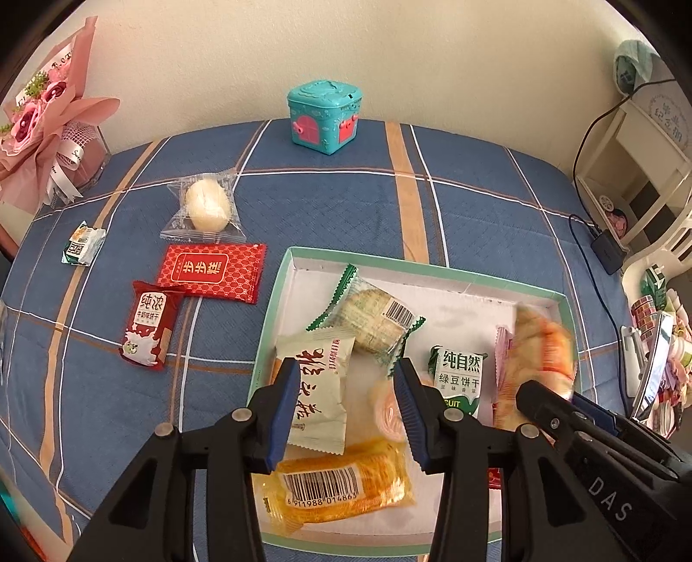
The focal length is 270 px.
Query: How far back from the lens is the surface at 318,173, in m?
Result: about 0.294 metres
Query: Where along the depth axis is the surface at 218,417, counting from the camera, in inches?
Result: about 7.0 inches
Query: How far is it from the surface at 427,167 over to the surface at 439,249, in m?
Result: about 0.137 metres
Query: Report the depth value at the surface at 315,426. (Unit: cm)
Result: about 16.1 centimetres
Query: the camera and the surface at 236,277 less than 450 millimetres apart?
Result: yes
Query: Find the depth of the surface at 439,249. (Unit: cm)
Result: about 25.8 centimetres
